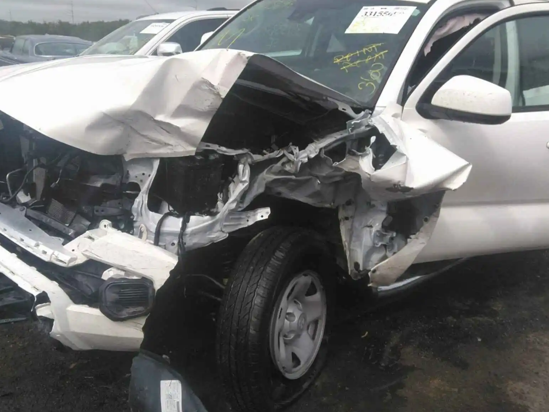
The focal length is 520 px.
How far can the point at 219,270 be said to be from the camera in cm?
252

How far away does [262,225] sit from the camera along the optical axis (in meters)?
2.61

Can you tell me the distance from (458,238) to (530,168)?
637mm

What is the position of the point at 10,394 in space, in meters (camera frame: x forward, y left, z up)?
(2.55, 1.29, -0.92)

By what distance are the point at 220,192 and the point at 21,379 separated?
4.76 feet

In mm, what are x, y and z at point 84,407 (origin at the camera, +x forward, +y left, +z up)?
(2479, 903, -957)

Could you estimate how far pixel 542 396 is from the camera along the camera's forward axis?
2.66 m

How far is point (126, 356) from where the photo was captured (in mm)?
2855

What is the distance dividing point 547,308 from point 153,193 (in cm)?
279

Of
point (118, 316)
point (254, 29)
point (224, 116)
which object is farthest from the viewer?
point (254, 29)

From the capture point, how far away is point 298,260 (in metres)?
2.40

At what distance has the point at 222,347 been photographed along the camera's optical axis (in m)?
2.23

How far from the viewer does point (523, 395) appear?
2.66 m

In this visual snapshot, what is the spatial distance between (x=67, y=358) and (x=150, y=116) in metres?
1.54

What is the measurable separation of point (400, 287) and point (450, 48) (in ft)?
4.44

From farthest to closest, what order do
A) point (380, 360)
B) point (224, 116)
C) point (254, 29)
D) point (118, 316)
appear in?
point (254, 29), point (380, 360), point (224, 116), point (118, 316)

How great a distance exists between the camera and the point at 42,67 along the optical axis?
2.92m

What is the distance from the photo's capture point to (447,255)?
296 centimetres

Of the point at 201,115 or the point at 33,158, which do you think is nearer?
the point at 201,115

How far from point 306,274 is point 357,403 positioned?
69cm

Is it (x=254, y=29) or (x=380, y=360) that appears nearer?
(x=380, y=360)

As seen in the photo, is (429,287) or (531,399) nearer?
(531,399)

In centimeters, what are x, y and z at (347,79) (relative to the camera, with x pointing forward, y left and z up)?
(279, -40, 68)
